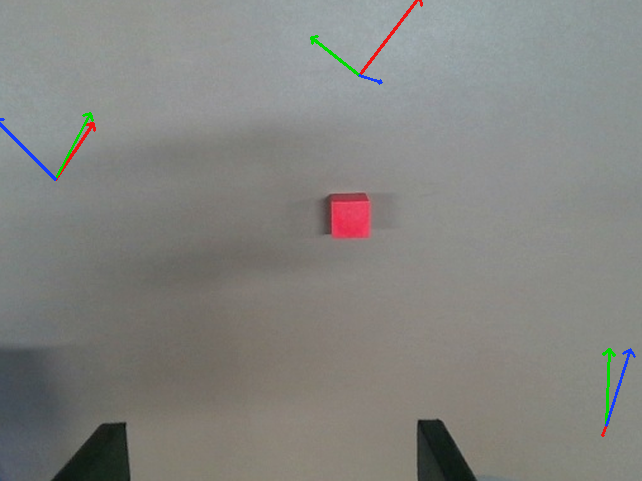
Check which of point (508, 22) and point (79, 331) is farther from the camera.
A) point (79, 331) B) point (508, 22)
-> A)
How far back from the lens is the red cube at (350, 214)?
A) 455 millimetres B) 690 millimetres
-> A)
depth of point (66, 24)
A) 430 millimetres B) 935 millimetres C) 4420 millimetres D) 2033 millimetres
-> A)
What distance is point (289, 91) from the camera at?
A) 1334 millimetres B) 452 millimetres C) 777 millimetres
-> B)
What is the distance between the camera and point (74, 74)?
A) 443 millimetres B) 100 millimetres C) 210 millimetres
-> A)
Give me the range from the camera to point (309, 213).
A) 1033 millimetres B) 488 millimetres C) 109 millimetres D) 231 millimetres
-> B)
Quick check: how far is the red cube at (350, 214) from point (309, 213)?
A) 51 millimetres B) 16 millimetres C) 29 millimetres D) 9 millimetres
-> A)
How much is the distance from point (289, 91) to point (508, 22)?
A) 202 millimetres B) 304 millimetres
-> A)
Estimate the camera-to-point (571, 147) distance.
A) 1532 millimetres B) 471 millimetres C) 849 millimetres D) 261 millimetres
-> B)
